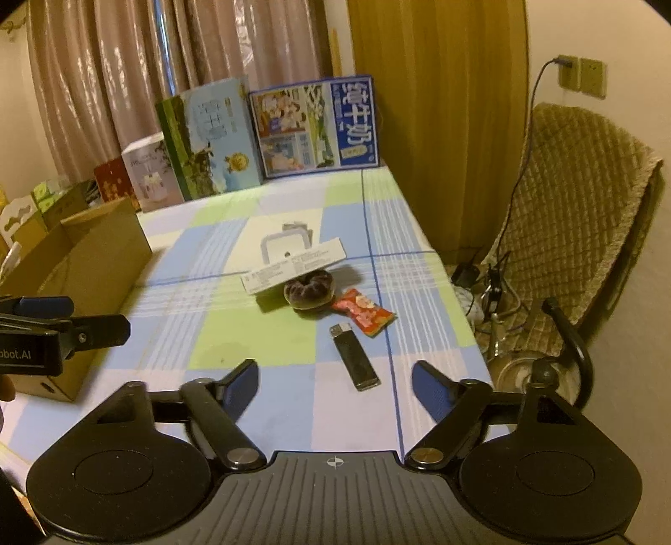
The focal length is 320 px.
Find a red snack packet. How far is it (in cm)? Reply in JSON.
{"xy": [367, 315], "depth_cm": 34.2}
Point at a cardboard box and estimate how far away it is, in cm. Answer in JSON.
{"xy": [92, 258], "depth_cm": 35.7}
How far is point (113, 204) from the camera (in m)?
0.457
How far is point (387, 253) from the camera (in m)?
0.445
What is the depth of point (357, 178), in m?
0.664
